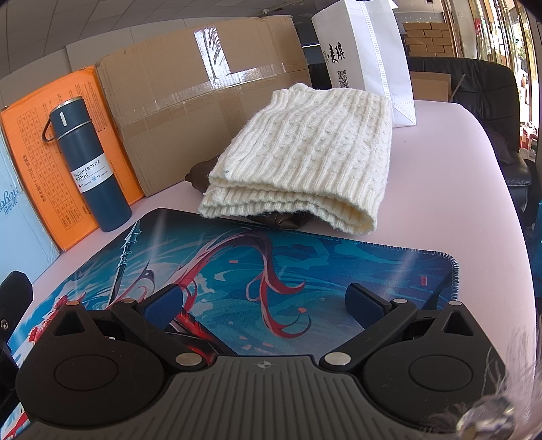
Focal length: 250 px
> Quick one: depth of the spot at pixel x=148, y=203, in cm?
40.0
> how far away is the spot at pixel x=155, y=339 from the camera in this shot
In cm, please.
6.3
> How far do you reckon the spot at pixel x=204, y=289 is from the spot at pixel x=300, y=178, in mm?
119
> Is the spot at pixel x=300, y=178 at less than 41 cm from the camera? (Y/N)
Y
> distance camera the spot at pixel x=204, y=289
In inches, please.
7.6
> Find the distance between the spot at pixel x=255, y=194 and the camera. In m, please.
0.219
